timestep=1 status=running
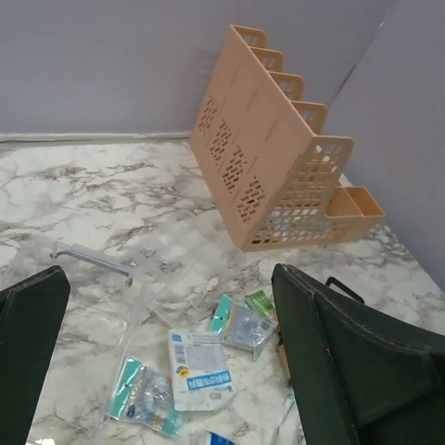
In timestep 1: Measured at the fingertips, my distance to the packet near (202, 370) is 0.393 m.
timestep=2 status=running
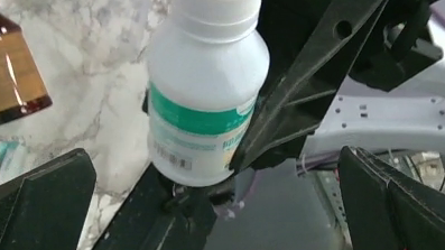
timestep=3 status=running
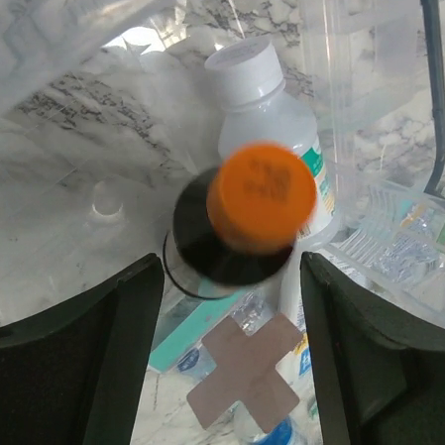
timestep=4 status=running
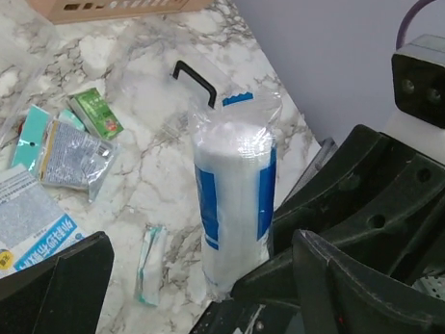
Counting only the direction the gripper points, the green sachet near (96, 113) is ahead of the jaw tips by 0.250 m.
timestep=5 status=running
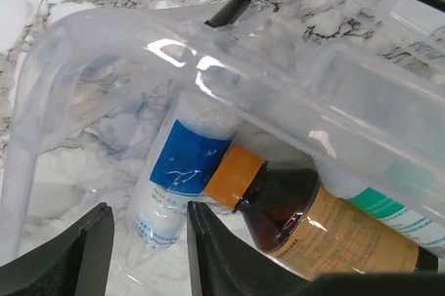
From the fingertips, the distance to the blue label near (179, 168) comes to 0.034 m.
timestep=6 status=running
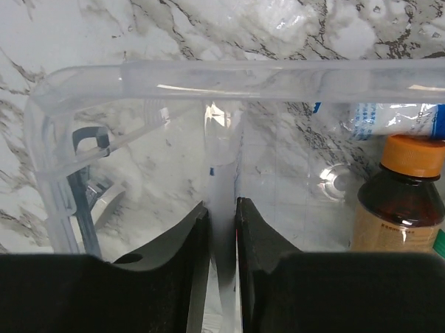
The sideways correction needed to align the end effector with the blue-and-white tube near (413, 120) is 0.092 m right.
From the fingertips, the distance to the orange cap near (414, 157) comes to 0.098 m.
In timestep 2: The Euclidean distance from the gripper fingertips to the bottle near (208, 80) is 0.026 m.
